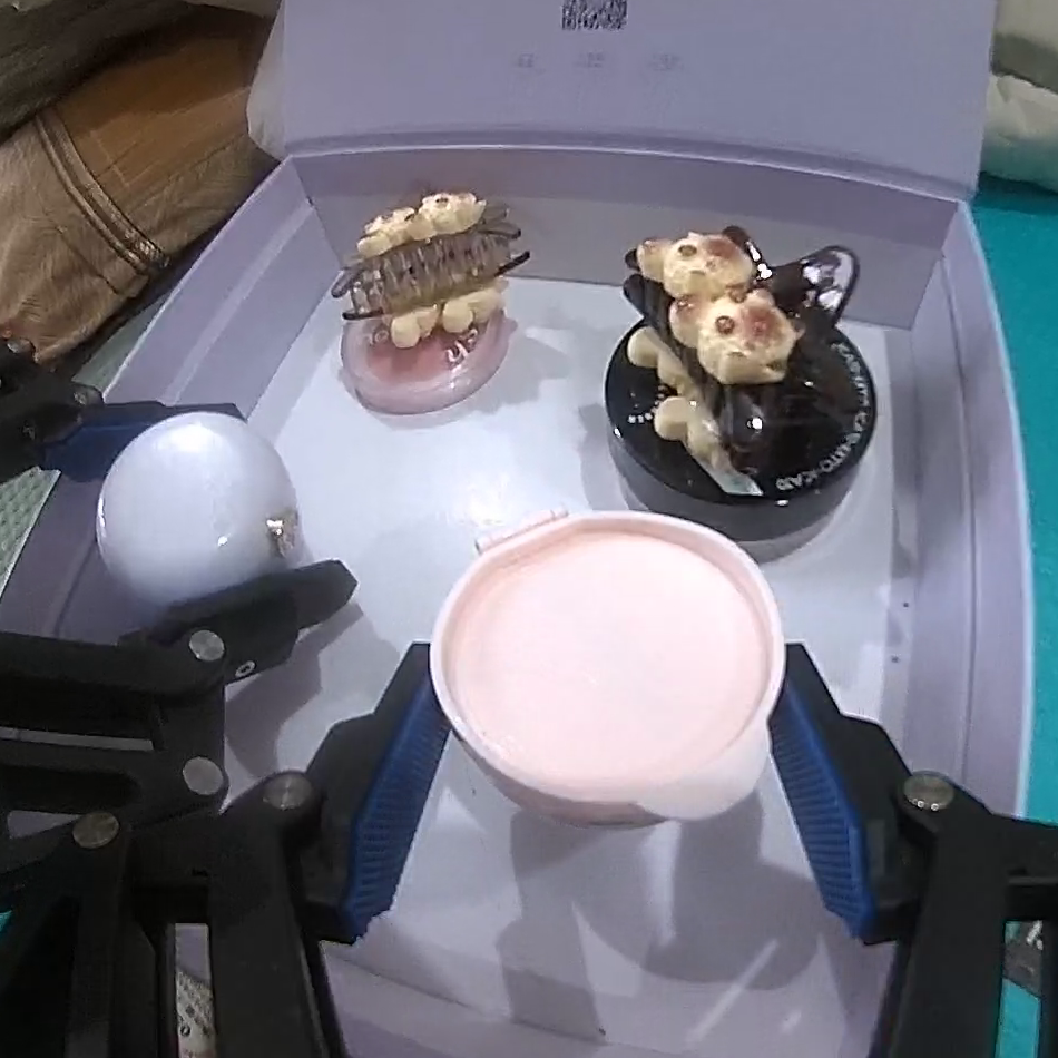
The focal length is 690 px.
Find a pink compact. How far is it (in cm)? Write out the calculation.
Pixel: (607, 654)
Opposite edges: (432, 668), (782, 668)
Size in pixels = 782 - 432 = 350 px
True size ≈ 5.7 cm
Distance from the camera = focal length · true size / size in pixels = 690 · 5.7 / 350 = 11.2 cm
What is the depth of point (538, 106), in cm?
17.8
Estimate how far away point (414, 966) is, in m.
0.126
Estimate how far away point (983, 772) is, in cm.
9.8
